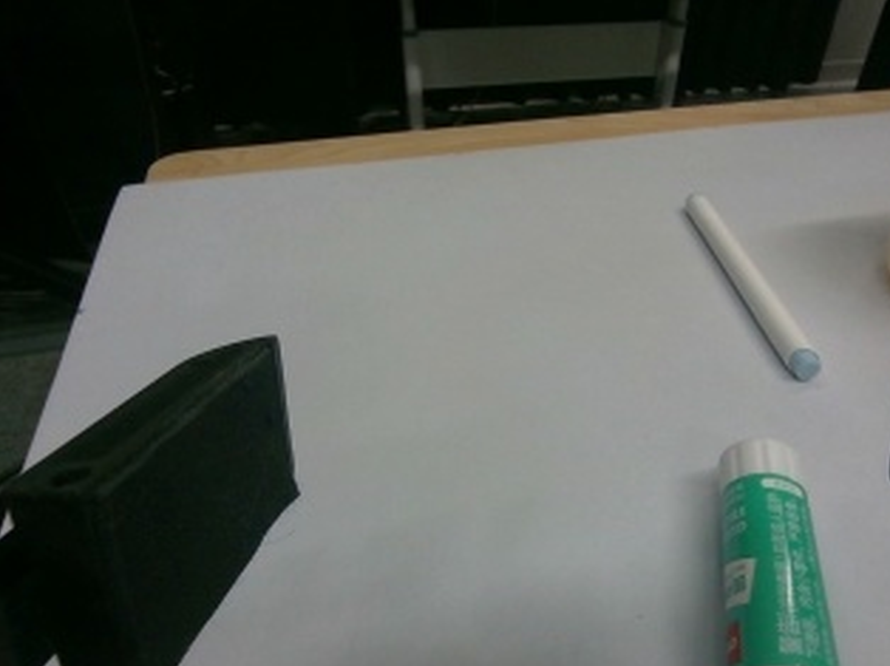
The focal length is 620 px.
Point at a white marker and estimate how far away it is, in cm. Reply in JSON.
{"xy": [795, 347], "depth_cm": 24.5}
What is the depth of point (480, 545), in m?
0.183
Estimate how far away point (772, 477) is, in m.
0.175
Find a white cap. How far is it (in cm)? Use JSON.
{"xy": [755, 457], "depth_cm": 18.3}
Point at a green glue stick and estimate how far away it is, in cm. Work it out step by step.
Pixel: (778, 610)
Opposite edges: (724, 561), (817, 557)
Span in pixels = sqrt((817 - 724)^2 + (561 - 557)^2) = 93 px
Physical span ≈ 2.3 cm
Depth = focal length * physical span / span in pixels = 620 * 2.3 / 93 = 15.3 cm
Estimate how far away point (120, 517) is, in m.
0.056
